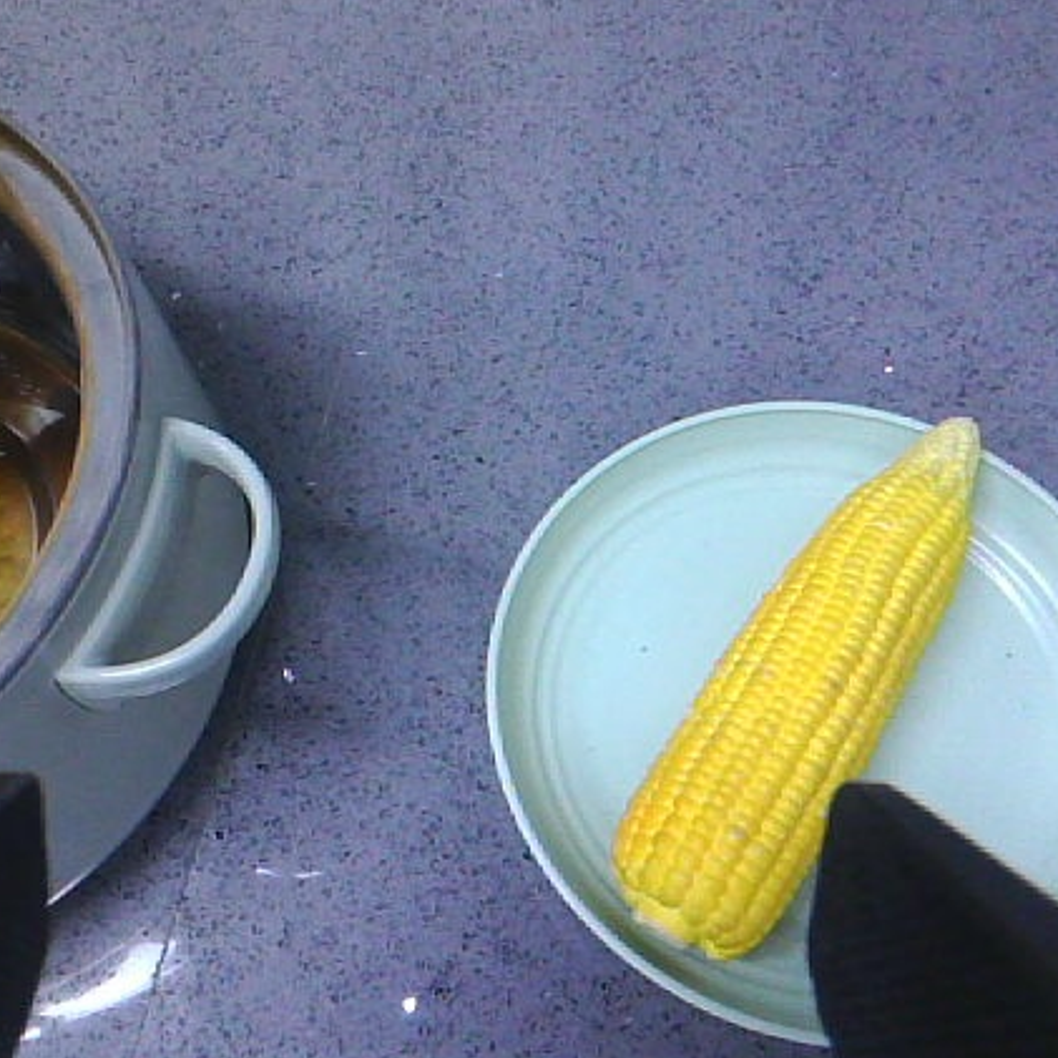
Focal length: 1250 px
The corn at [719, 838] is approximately 4.6 cm in width.
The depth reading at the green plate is 38.3 cm.
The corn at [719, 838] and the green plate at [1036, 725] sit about 12.0 cm from each other.
